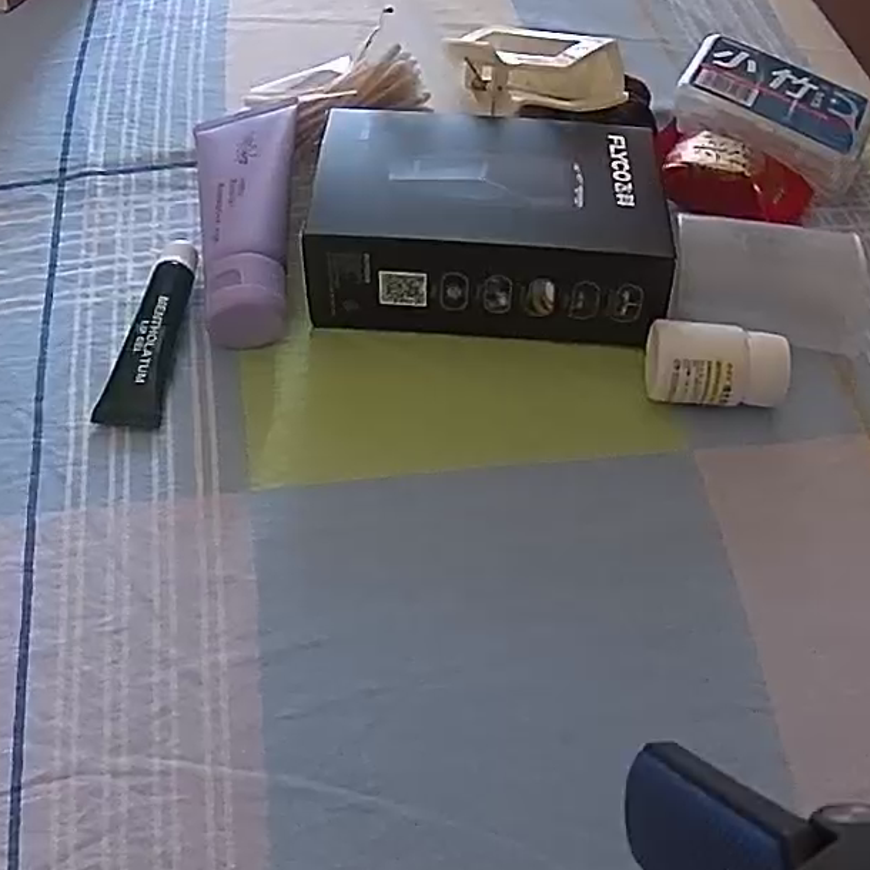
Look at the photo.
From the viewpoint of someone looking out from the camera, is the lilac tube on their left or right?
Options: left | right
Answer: left
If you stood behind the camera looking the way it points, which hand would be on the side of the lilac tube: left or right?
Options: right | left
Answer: left
